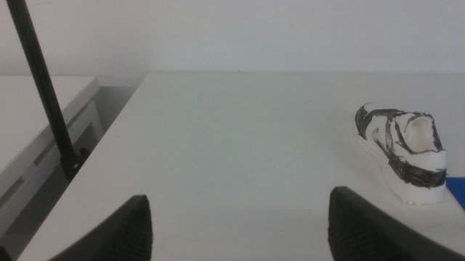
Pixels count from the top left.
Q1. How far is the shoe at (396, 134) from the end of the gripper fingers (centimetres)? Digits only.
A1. 26.0

